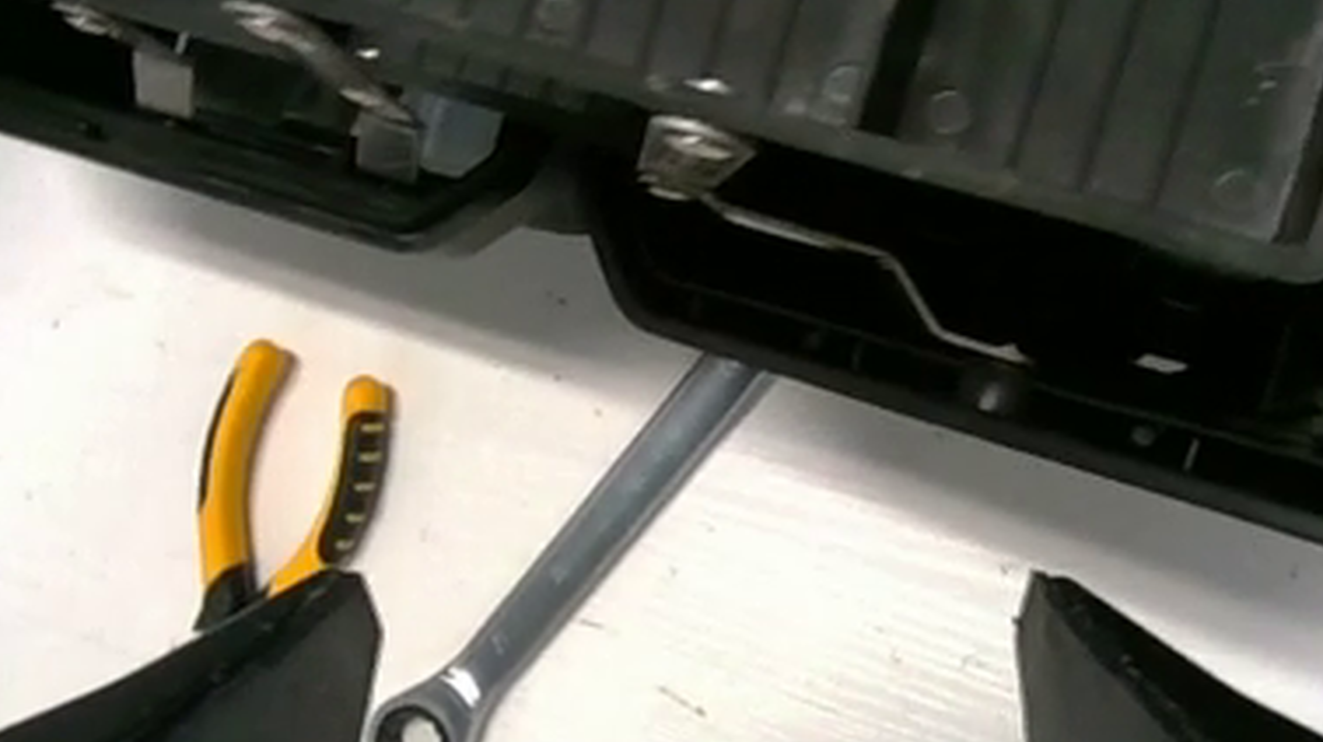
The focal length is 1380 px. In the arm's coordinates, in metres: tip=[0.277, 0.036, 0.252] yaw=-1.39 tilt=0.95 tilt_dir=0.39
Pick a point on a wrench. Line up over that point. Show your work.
Wrench: pixel (428, 729)
Going straight down, the gripper lands at: (973, 536)
Gap right in the picture: about -0.168 m
Gap up in the picture: about -0.063 m
Picture right, in the arm's axes = (cos(yaw), sin(yaw)) = (cos(-1.39), sin(-1.39)) = (0.180, -0.984)
Picture up, in the arm's axes = (-sin(yaw), cos(yaw)) = (0.984, 0.180)
Move = gap right * picture right + gap up * picture up = -0.168 * (0.180, -0.984) + (-0.063) * (0.984, 0.180) = (-0.092, 0.154) m
Goal = tip + move = (0.277, 0.036) + (-0.092, 0.154) = (0.185, 0.190) m
Length of the move = sqrt((-0.092)^2 + 0.154^2) = 0.179 m
Lined up before moving (within 0.02 m)? 0.179 >= 0.02, so no
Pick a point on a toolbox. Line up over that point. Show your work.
Toolbox: pixel (1216, 47)
Going straight down, the gripper lands at: (973, 536)
Gap right in the picture: about 0.057 m
Gap up in the picture: about 0.070 m
Picture right, in the arm's axes = (cos(yaw), sin(yaw)) = (cos(-1.39), sin(-1.39)) = (0.180, -0.984)
Picture up, in the arm's axes = (-sin(yaw), cos(yaw)) = (0.984, 0.180)
Move = gap right * picture right + gap up * picture up = 0.057 * (0.180, -0.984) + 0.070 * (0.984, 0.180) = (0.079, -0.043) m
Goal = tip + move = (0.277, 0.036) + (0.079, -0.043) = (0.356, -0.007) m
Length of the move = sqrt(0.079^2 + (-0.043)^2) = 0.090 m
Lined up before moving (within 0.02 m)? 0.090 >= 0.02, so no
